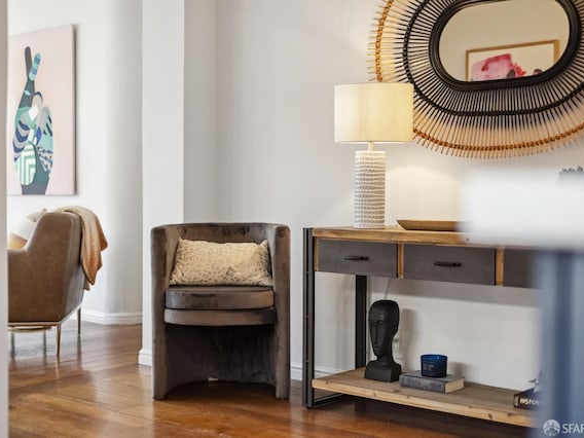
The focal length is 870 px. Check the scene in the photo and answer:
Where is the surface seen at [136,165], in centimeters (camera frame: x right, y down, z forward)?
(-114, -39, 633)

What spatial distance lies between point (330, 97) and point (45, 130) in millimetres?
3300

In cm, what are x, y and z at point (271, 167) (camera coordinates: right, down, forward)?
(-10, -26, 440)

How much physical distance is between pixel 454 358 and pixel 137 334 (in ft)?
8.95

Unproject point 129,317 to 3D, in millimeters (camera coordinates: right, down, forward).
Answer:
(-1185, 714, 6294)

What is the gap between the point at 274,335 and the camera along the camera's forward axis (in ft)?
12.7

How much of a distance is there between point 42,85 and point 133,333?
7.18 feet

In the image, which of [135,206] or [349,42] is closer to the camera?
[349,42]

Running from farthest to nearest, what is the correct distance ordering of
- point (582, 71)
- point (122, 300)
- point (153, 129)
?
point (122, 300)
point (153, 129)
point (582, 71)

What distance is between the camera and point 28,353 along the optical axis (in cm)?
505

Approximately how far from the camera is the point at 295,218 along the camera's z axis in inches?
169

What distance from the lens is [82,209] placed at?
5.33 meters

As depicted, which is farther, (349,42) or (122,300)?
(122,300)

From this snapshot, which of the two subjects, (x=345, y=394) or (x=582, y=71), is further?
(x=345, y=394)

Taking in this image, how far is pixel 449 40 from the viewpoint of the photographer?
3653mm

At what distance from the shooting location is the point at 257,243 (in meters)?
4.08

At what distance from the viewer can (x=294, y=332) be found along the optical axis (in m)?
4.35

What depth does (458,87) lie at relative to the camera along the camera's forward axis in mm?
3624

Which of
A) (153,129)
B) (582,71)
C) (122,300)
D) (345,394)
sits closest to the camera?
(582,71)

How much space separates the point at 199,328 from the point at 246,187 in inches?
32.7

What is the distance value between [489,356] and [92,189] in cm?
379

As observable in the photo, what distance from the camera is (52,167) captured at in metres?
6.67

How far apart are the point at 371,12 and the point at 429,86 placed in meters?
0.49
